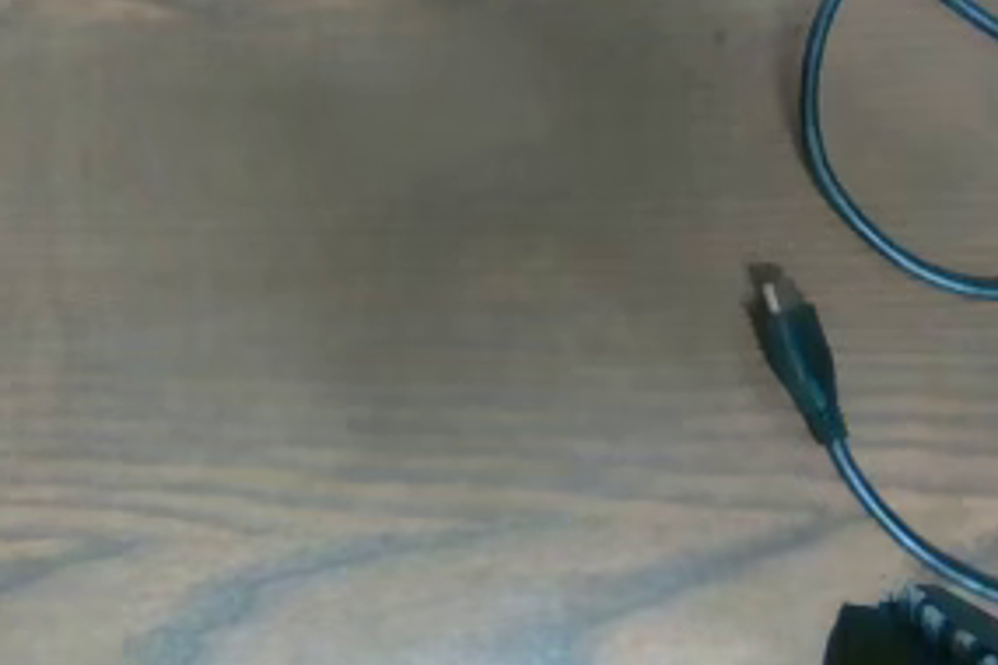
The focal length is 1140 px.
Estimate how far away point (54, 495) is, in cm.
35.7
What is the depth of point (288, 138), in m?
0.39
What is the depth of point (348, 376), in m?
0.36
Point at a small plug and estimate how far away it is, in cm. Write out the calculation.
Position in the image: (786, 320)
Endpoints: (763, 267), (832, 440)
Size in pixels = √((832 − 763)² + (440 − 267)²) = 186 px
Actual size ≈ 5.7 cm
Depth = focal length × actual size / size in pixels = 1140 × 5.7 / 186 = 34.9 cm
